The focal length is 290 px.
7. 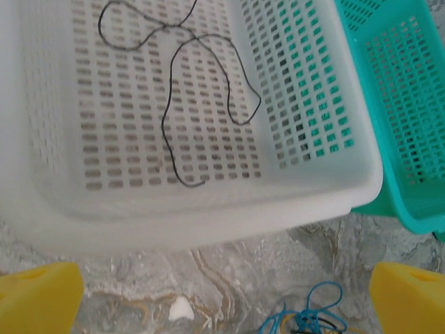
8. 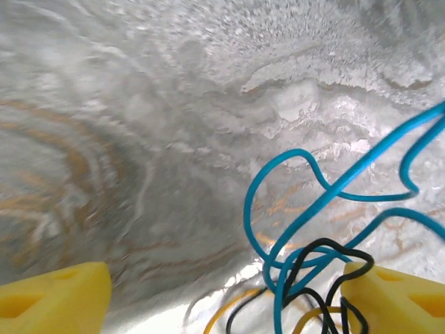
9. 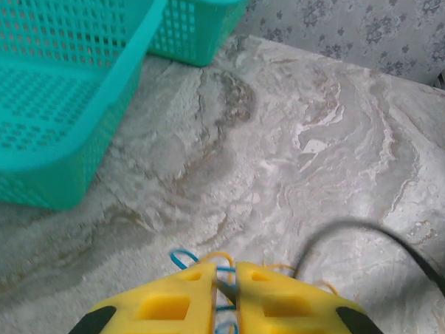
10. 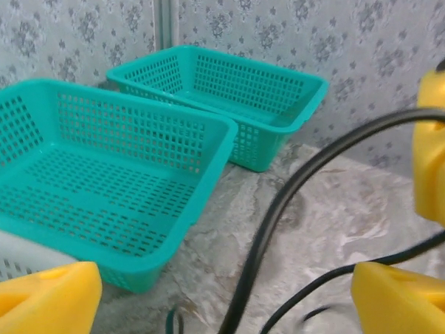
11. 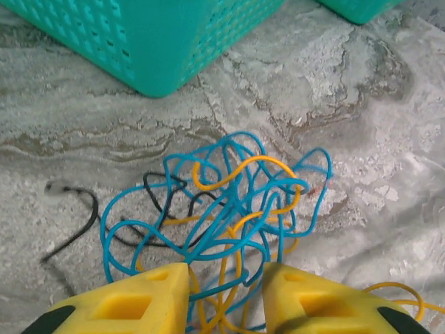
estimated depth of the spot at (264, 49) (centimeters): 25.1
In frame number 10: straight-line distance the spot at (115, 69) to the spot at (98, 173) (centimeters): 19.9
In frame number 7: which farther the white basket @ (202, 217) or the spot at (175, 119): spot at (175, 119)
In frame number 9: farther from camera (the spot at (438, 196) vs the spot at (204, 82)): spot at (204, 82)
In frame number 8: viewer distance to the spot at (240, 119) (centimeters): 11.8
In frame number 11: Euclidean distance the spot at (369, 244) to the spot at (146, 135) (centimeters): 14.1
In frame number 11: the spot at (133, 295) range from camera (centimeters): 7.0
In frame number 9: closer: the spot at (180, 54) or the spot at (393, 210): spot at (393, 210)
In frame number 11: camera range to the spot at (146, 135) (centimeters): 16.8
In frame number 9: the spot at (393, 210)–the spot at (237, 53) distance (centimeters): 31.2
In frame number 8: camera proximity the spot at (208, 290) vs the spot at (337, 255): spot at (208, 290)
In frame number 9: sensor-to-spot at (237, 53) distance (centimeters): 45.2
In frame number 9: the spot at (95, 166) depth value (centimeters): 25.7
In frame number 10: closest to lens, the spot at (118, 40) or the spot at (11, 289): spot at (11, 289)
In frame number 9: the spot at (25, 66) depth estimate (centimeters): 35.9
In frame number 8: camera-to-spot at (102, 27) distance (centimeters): 9.9
